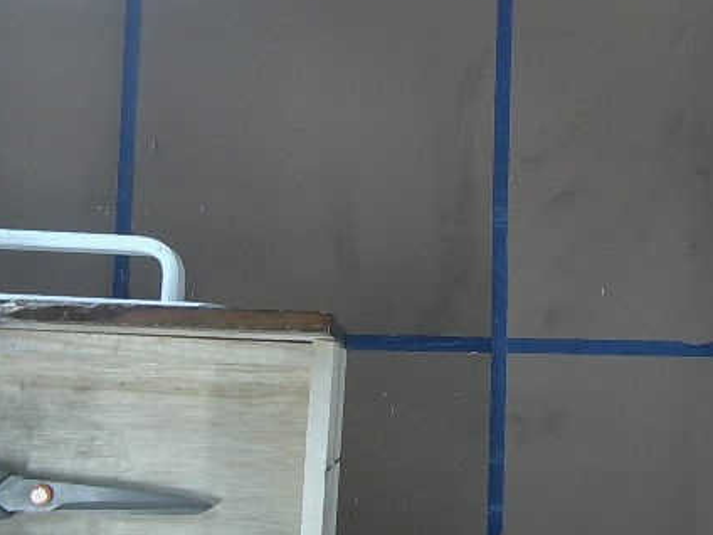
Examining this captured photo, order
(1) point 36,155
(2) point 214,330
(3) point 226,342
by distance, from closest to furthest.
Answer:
1. (2) point 214,330
2. (3) point 226,342
3. (1) point 36,155

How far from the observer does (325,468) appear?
329 mm

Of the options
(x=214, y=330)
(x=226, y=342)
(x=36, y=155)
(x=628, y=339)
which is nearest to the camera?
(x=214, y=330)

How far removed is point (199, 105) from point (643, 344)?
0.32 metres

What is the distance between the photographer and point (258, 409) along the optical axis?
37.9 cm

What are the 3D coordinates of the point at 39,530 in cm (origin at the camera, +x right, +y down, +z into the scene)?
(-15.1, 12.6, 38.1)

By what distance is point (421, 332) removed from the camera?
49.7cm

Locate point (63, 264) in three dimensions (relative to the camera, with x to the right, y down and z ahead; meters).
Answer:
(-0.188, -0.001, 0.519)

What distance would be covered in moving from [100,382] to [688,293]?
0.35m

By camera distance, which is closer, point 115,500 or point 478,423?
point 115,500

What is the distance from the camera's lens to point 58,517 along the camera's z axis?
38.1 centimetres

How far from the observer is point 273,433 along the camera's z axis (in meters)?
0.38

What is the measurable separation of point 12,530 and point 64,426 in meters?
0.05

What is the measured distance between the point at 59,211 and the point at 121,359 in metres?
0.18

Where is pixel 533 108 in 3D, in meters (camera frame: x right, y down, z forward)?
(0.115, -0.103, 0.502)

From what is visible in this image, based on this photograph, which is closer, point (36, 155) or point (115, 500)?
point (115, 500)

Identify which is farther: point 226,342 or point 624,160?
point 624,160

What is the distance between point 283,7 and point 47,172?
0.19 metres

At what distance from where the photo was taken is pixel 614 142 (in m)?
0.50

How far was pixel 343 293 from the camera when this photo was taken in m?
0.50

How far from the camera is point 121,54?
1.721ft

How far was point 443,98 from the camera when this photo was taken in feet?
1.66

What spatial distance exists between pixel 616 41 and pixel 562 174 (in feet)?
0.31
